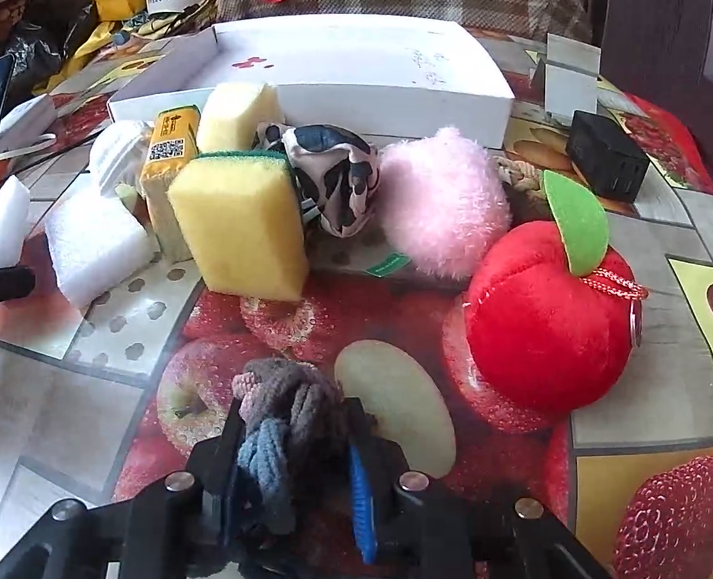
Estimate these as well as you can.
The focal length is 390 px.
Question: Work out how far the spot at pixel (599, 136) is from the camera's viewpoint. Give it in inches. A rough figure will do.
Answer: 8 inches

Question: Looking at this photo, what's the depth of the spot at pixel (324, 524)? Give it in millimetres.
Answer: 103 millimetres

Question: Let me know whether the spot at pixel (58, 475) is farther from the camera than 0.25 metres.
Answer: No

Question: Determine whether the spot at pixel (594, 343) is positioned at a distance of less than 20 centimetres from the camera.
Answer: Yes

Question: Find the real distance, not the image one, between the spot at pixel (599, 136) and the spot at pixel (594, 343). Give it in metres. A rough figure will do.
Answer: 0.20 metres

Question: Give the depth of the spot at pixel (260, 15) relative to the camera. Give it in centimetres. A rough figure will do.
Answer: 63 centimetres

